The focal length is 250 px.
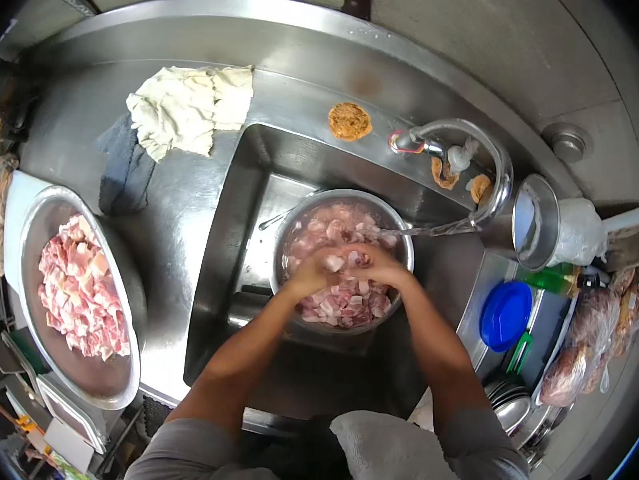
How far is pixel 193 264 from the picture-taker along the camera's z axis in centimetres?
36.8

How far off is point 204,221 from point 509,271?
63.0 centimetres

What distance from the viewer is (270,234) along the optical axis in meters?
0.73

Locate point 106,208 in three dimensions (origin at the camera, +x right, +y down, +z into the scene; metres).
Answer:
(-0.381, -0.059, 0.316)

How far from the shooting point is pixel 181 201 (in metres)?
0.36

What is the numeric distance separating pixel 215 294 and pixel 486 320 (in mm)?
646

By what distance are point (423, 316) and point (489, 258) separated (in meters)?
0.20

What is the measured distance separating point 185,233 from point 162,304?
0.14m

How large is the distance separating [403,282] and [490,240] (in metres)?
0.19

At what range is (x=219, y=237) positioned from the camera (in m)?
0.55

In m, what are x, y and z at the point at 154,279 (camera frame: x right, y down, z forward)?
(-0.288, 0.068, 0.358)

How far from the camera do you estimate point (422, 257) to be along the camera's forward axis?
0.63 m

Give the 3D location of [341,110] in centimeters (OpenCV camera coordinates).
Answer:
(3.7, -21.5, 36.7)

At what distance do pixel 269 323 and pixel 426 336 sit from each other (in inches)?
11.10

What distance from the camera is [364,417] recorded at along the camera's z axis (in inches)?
9.08

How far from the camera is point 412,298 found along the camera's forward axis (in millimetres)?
426

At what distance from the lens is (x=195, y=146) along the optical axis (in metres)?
0.34

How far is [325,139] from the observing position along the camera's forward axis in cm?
37.6
